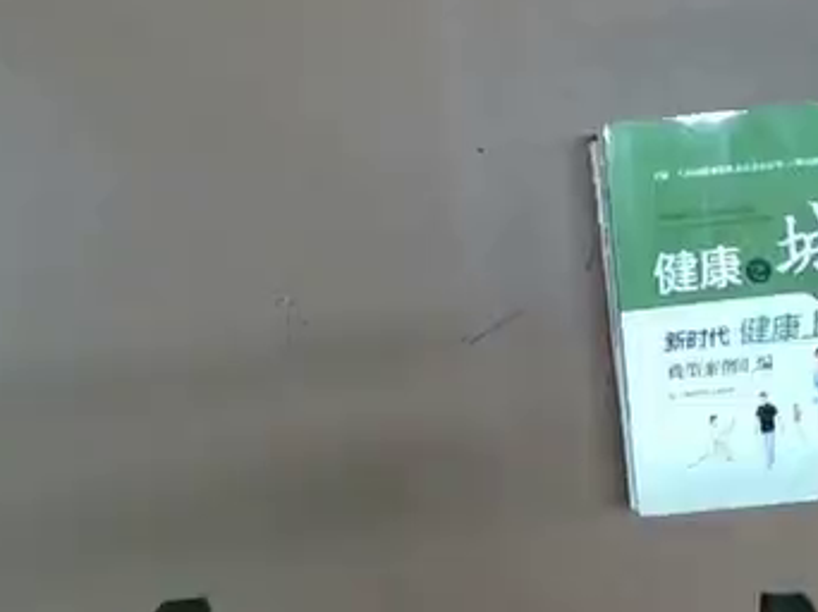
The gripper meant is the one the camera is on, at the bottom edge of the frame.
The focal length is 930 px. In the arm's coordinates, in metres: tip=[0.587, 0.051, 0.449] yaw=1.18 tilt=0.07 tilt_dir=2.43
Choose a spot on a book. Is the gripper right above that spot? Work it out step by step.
Book: at (747, 223)
Where the gripper would land: (519, 329)
Gap right in the image: about 0.137 m
Gap up in the image: about 0.067 m
Image right, in the arm's axes = (cos(yaw), sin(yaw)) = (cos(1.18), sin(1.18)) = (0.381, 0.925)
Image up, in the arm's axes = (-sin(yaw), cos(yaw)) = (-0.925, 0.381)
Move = gap right * image right + gap up * image up = 0.137 * (0.381, 0.925) + 0.067 * (-0.925, 0.381) = (-0.010, 0.152) m
Goal = tip + move = (0.587, 0.051) + (-0.010, 0.152) = (0.577, 0.203) m
Distance to move = sqrt((-0.010)^2 + 0.152^2) = 0.152 m
Lined up (within 0.02 m)? 0.152 >= 0.02, so no
